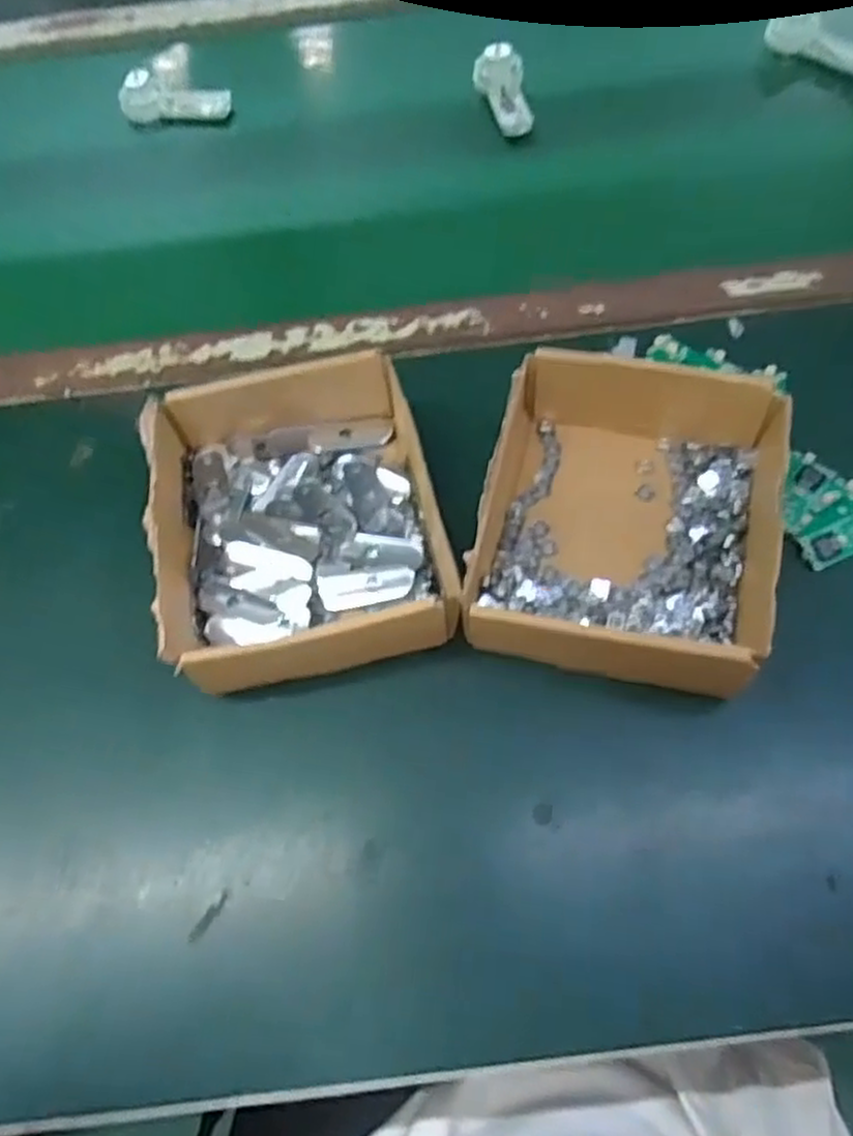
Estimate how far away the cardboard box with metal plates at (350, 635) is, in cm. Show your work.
Edges: (260, 372), (321, 677)
Real span ≈ 17.1 cm
Apparent span = √((321 − 260)² + (677 − 372)²) = 311 px
Focal length ≈ 790 px
Distance from the camera = focal length × real span ÷ apparent span = 790 × 17.1 ÷ 311 = 43.4 cm
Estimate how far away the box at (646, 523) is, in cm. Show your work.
Edges: (655, 362), (607, 678)
Real span ≈ 17.1 cm
Apparent span = √((655 − 607)² + (678 − 362)²) = 320 px
Distance from the camera = focal length × real span ÷ apparent span = 790 × 17.1 ÷ 320 = 42.2 cm
